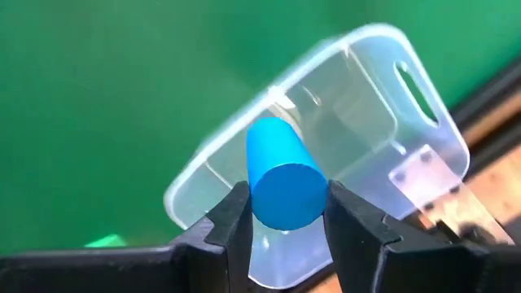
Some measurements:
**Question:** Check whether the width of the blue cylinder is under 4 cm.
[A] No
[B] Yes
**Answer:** [B] Yes

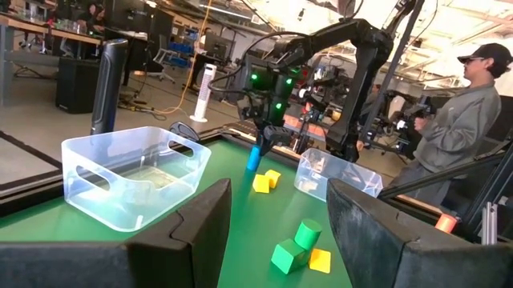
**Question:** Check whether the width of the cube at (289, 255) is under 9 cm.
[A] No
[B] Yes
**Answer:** [B] Yes

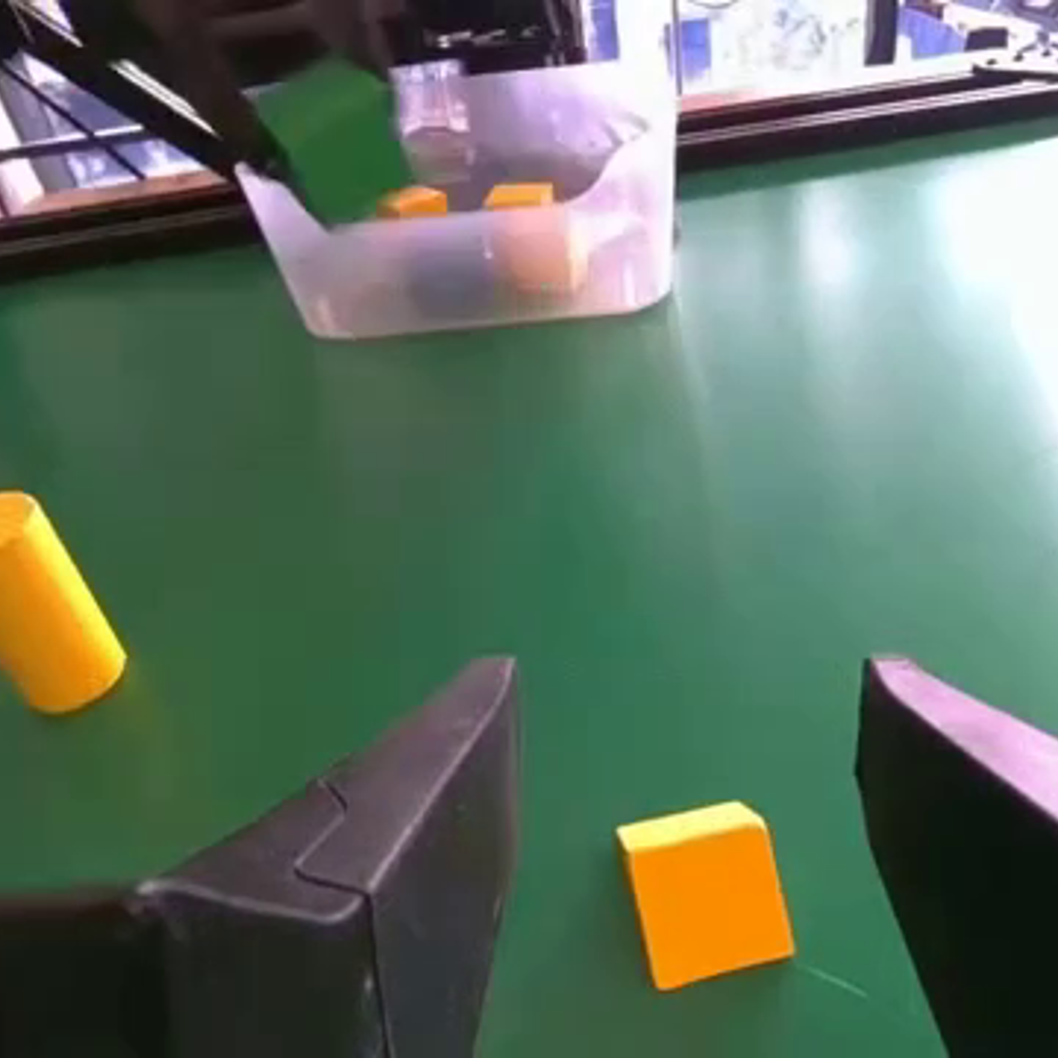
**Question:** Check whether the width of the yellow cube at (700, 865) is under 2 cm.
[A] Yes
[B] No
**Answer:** [B] No

